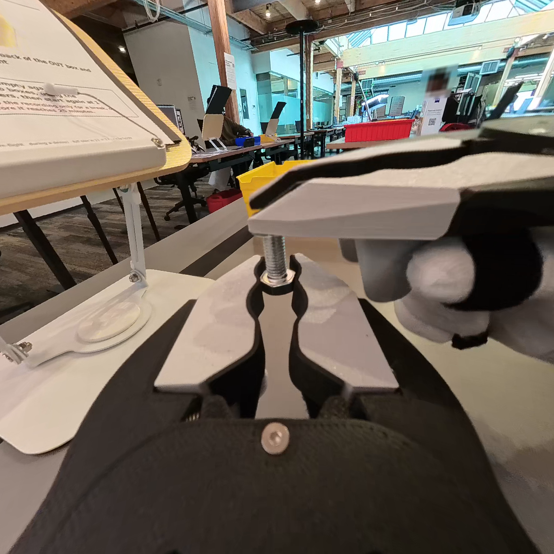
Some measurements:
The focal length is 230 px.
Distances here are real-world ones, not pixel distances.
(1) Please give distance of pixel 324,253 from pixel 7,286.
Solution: 266.8 centimeters
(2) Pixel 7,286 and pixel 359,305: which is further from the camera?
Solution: Pixel 7,286
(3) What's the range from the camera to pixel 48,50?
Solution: 22.5 centimeters
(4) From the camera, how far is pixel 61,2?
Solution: 405.0 centimeters
